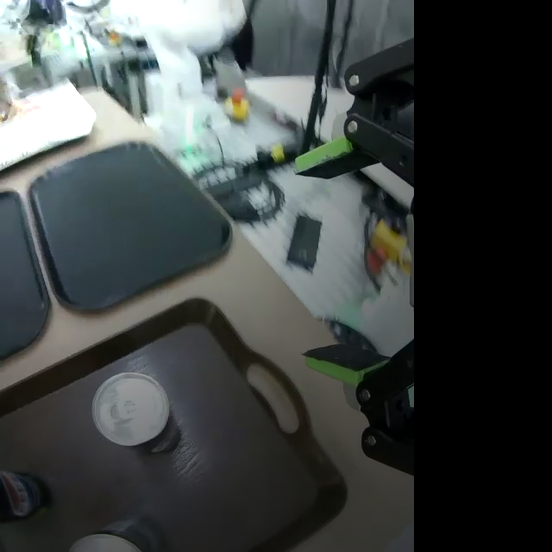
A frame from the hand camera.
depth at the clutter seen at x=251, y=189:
0.749 m.
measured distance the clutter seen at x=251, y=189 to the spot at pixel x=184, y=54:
0.437 m.
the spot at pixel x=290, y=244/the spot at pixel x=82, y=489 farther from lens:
The spot at pixel x=290, y=244.
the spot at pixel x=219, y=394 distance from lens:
0.317 m.
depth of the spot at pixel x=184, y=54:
0.714 m.
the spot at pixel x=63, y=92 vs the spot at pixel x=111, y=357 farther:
The spot at pixel x=63, y=92.
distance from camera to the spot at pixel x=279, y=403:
0.310 m.
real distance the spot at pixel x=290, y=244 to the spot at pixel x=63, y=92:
0.730 m.
